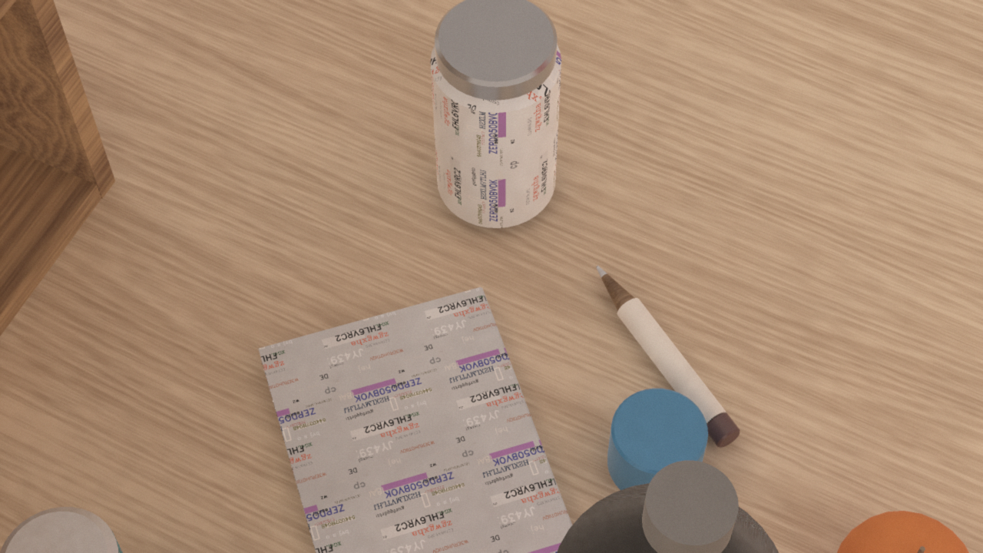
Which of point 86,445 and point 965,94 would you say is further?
point 965,94

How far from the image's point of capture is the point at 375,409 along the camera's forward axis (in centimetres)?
87.5

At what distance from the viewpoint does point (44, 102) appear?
901 mm

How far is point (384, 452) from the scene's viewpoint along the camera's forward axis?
2.825 feet

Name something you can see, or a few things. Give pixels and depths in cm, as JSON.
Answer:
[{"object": "cylinder", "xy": [653, 435], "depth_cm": 83.5}, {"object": "jar", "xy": [495, 110], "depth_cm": 85.4}]

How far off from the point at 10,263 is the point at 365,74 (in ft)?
0.814

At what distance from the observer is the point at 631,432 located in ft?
2.744

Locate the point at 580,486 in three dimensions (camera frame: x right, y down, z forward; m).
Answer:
(0.048, 0.113, 0.863)

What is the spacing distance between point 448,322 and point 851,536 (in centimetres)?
25.1

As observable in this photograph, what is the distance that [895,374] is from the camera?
0.900 meters

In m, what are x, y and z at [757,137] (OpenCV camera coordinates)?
(0.164, -0.086, 0.989)

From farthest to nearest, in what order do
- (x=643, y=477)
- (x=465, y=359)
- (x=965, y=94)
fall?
(x=965, y=94) → (x=465, y=359) → (x=643, y=477)

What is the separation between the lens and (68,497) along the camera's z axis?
2.826ft

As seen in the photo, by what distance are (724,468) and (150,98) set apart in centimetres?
42.5

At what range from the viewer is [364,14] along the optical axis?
104.4cm

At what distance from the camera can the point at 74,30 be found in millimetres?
1038

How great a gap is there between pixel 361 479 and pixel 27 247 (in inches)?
9.75
